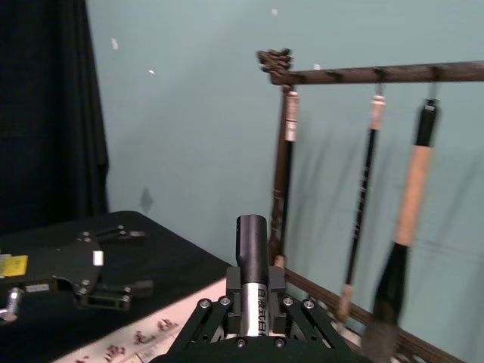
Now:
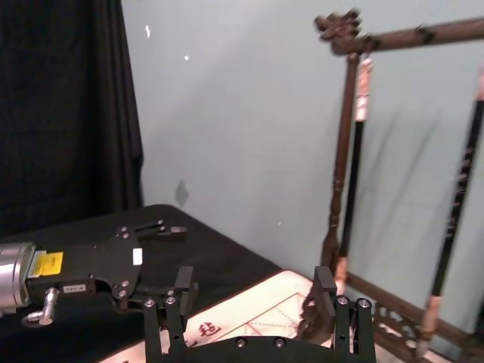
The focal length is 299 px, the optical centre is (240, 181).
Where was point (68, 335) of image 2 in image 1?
[29, 336]
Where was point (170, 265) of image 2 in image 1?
[132, 268]
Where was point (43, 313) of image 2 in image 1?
[7, 310]
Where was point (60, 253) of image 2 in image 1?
[25, 256]
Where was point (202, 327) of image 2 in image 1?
[159, 323]
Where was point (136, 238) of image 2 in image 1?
[97, 242]
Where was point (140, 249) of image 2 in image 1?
[100, 252]
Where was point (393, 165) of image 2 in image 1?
[328, 176]
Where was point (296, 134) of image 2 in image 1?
[249, 147]
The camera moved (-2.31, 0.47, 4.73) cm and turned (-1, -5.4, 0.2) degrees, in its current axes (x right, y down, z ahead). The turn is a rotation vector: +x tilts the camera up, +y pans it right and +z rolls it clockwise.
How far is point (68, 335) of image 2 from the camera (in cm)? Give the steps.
Match in image 1: (29, 336)
Lens distortion: small
With the camera's turn undone = (29, 336) rotated by (1, 5.4, -0.2) degrees = (71, 321)
Disparity in y = 321 - 335 = -14 px
Pixels from centre = 321 - 181 = 140 px
Depth = (focal length * move down - pixels from centre * move ahead) / disparity = (299 * 0.47 - 140 * 4.73) / (-14) = (140.53 - 662.2) / (-14) = -521.67 / (-14) = 37.3 cm
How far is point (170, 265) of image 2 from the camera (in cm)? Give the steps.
Match in image 1: (132, 268)
Lens distortion: small
With the camera's turn undone = (132, 268) rotated by (1, 5.4, -0.2) degrees = (164, 260)
Disparity in x = 164 - 170 = -6 px, too small to triangulate
Depth by eye ≈ 52.4 cm
